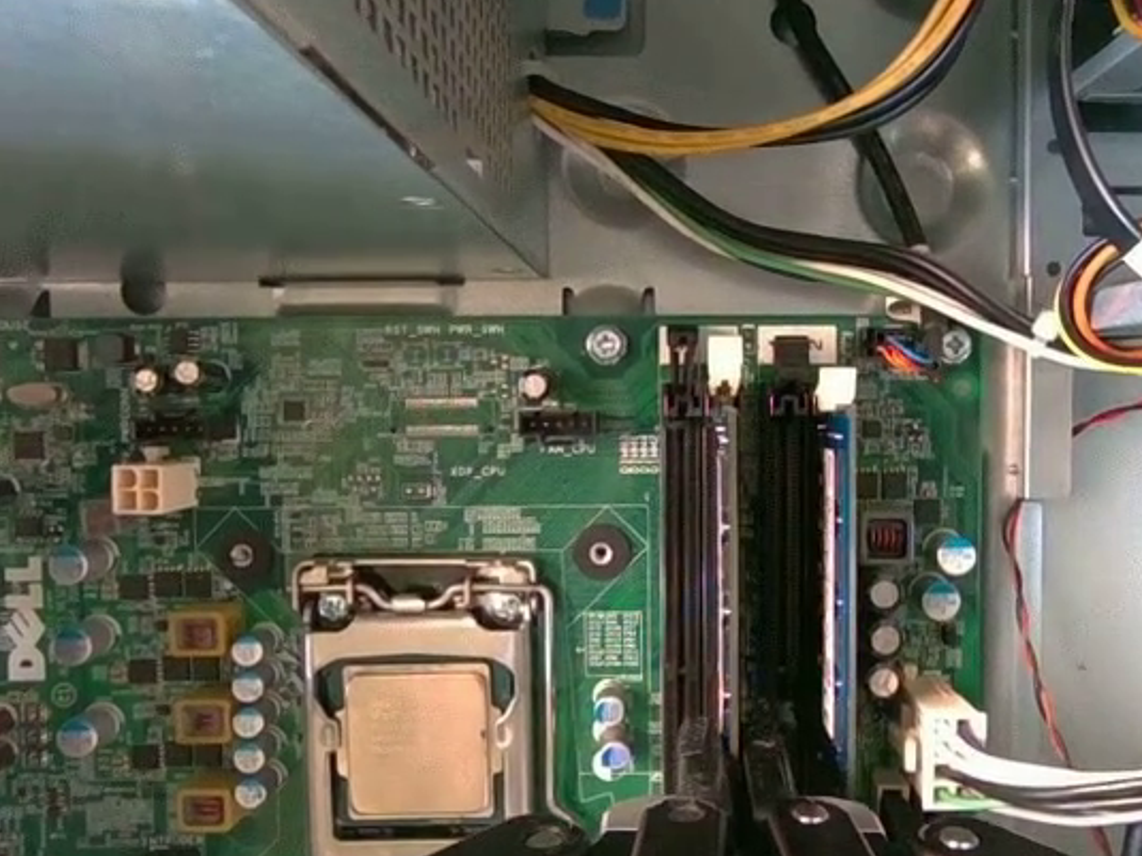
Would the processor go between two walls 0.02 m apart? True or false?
False.
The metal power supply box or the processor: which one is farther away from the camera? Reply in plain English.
For the metal power supply box versus the processor, the deeper object is the processor.
